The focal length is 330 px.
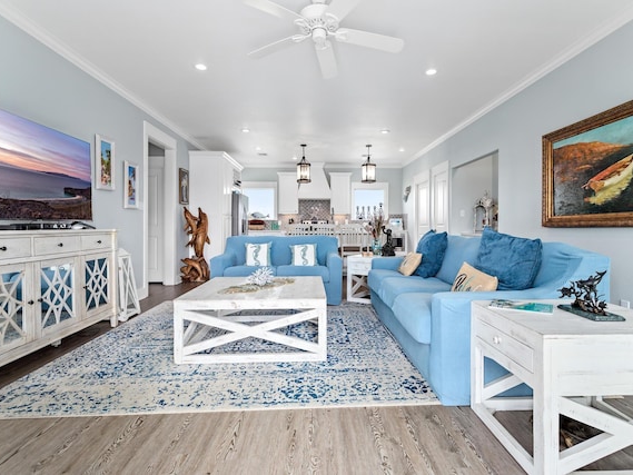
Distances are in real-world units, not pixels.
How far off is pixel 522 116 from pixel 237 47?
129 inches

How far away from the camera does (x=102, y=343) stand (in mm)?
2942

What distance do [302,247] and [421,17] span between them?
2.97 m

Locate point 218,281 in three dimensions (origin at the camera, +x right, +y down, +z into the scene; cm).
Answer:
(-96, 44, 332)

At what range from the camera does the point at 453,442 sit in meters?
1.54

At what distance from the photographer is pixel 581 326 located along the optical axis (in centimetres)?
131

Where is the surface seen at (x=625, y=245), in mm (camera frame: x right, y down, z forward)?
(2447, 61, 2523)

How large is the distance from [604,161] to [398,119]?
2967mm

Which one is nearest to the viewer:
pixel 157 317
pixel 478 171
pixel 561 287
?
pixel 561 287

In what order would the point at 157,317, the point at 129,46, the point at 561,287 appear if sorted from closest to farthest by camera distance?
the point at 561,287, the point at 129,46, the point at 157,317

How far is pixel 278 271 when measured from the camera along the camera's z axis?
4290 mm

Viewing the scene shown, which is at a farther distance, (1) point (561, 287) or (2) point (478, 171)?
(2) point (478, 171)

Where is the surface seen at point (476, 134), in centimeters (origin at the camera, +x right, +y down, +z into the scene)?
(244, -157, 495)

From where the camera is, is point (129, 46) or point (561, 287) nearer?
point (561, 287)

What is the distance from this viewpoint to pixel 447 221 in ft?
20.1

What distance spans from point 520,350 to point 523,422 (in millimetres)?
607

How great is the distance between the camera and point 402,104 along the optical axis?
4496mm

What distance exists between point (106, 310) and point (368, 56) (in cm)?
354

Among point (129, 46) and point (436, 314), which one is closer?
point (436, 314)

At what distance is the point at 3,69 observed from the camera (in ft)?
8.78

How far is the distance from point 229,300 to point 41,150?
81.0 inches

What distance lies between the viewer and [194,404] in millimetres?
1912

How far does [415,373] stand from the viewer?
7.36 ft
